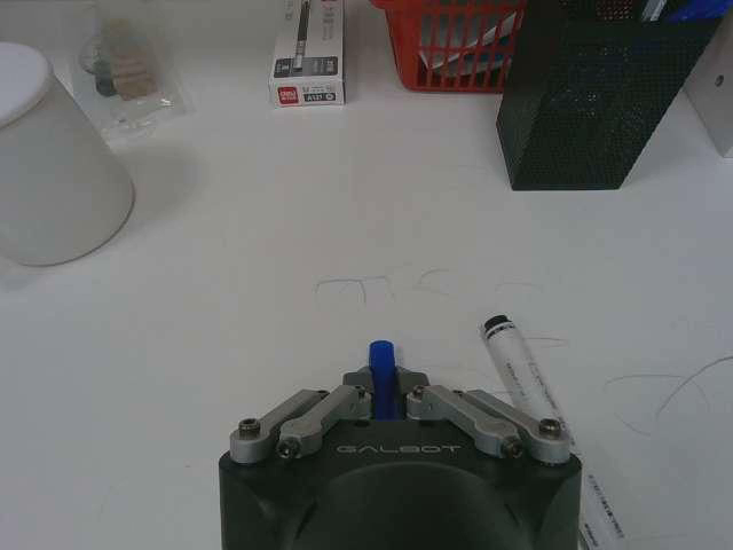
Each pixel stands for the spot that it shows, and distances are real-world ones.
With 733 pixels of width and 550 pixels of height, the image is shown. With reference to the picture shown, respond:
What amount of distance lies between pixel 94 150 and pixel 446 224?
0.713 ft

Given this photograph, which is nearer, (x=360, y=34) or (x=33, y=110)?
(x=33, y=110)

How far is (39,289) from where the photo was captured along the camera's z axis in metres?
0.269

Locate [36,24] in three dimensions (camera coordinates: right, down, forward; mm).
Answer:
(-327, -255, 448)

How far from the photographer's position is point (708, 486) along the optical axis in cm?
19.9

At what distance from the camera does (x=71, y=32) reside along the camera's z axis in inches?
16.90

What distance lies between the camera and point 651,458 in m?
0.207

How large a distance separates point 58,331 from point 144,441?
0.292 ft

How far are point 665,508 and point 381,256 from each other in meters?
0.185

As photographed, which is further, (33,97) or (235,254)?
(235,254)

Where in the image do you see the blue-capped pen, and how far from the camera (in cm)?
(380, 364), 21.8 cm

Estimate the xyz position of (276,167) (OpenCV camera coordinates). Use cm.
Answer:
(-6.1, -7.9, 32.0)

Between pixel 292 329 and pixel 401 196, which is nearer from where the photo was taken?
pixel 292 329

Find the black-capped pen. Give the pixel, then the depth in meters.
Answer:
[520,368], 0.217 meters

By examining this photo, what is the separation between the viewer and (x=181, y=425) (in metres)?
0.223

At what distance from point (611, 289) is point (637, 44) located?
12.7 centimetres

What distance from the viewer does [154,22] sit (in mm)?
438

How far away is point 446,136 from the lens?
332mm

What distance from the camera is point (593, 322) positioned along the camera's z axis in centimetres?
24.5
